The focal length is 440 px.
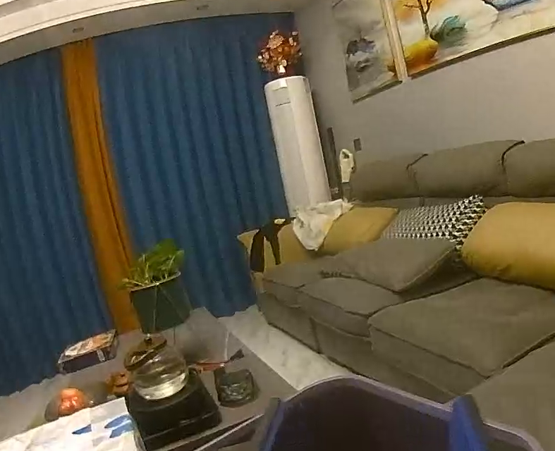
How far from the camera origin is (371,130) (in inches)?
118.51

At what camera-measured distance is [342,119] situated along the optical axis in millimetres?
3341

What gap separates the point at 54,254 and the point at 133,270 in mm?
1938

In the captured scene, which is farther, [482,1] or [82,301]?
[82,301]

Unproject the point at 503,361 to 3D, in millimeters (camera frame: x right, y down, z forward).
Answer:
(555, 329, 938)

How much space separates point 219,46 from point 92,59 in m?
1.058

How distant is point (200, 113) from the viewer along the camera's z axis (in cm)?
341.9

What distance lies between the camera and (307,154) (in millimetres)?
3336

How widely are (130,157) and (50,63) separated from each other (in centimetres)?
109.9

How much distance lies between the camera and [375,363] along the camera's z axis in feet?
5.041

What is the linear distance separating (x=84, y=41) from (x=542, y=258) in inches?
136.97

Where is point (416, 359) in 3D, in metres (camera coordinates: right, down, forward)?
(0.416, 0.401, 1.227)

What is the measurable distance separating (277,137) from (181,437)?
281.0 cm

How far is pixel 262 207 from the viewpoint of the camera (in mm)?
3588

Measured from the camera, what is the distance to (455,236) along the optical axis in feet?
5.587

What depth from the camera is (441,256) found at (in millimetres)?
1648

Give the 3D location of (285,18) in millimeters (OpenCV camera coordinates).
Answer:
(-5, -1884, 3665)

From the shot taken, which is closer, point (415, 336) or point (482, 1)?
point (415, 336)

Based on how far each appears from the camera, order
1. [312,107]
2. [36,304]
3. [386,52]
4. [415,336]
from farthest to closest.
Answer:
[312,107]
[36,304]
[386,52]
[415,336]

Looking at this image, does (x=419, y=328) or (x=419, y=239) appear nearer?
(x=419, y=328)

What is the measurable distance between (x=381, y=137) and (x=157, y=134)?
1.683m

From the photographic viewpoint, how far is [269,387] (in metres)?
1.054

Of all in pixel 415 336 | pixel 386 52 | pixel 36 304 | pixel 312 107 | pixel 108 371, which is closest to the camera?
pixel 415 336
